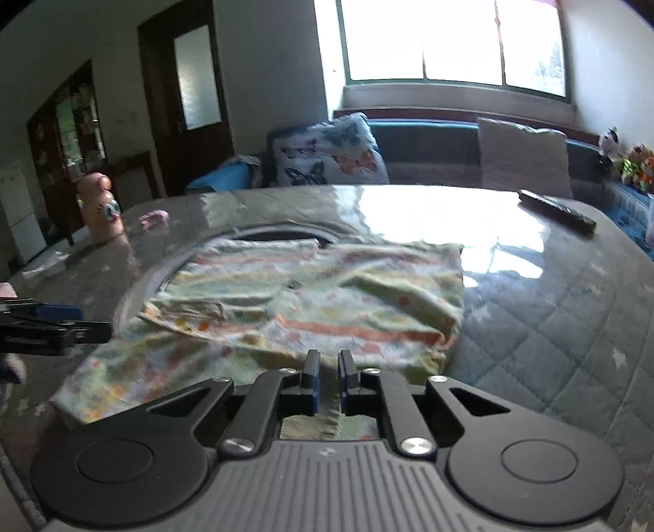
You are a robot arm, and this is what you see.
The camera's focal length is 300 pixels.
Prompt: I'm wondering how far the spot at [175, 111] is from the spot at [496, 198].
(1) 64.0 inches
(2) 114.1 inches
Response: (2)

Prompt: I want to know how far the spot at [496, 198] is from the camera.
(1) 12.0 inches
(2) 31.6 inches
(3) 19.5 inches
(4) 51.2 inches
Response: (3)

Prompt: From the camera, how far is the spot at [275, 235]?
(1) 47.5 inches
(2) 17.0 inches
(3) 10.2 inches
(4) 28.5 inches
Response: (2)

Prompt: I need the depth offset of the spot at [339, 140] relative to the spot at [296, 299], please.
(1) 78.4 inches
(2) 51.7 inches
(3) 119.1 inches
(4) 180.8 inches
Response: (2)

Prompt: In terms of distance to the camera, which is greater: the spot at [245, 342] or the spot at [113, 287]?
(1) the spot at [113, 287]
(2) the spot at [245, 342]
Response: (1)

